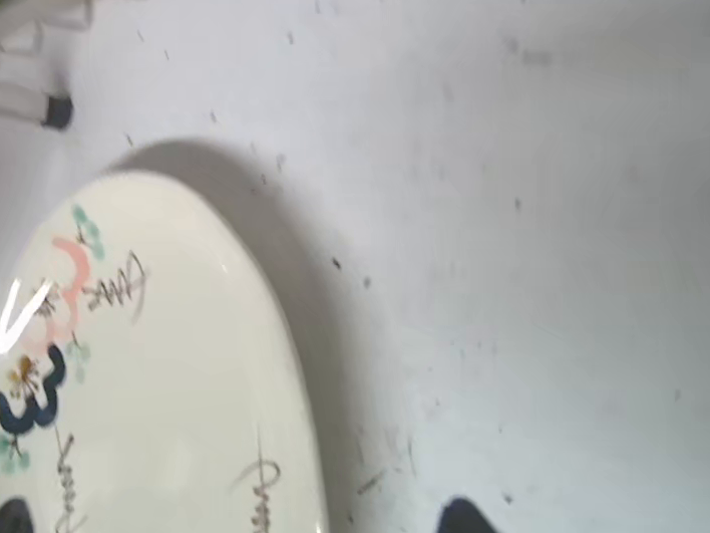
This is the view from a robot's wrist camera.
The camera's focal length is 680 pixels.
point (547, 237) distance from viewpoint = 17.6 centimeters
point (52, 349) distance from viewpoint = 28.2 centimeters
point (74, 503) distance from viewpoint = 26.9 centimeters
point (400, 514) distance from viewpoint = 19.7 centimeters
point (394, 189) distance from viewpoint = 20.0 centimeters
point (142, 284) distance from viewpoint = 25.0 centimeters
